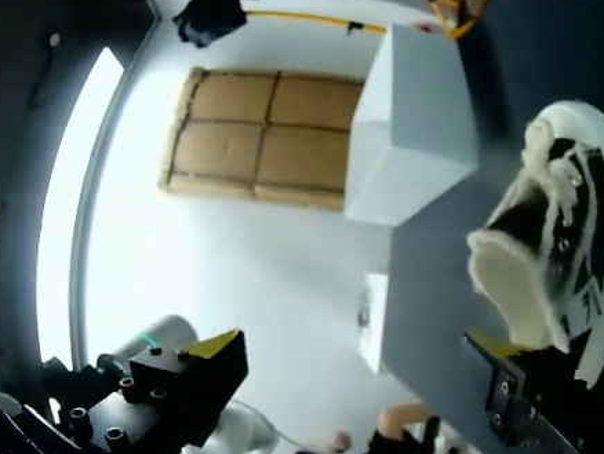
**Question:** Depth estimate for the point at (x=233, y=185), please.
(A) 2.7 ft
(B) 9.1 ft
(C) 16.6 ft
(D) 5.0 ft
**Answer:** (D) 5.0 ft

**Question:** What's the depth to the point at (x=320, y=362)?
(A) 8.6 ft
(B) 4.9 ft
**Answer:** (B) 4.9 ft

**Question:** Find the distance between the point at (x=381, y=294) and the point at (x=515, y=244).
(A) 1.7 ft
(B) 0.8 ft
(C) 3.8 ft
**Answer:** (C) 3.8 ft

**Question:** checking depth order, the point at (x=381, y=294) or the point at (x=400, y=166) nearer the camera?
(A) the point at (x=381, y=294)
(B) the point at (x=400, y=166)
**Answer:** (B) the point at (x=400, y=166)

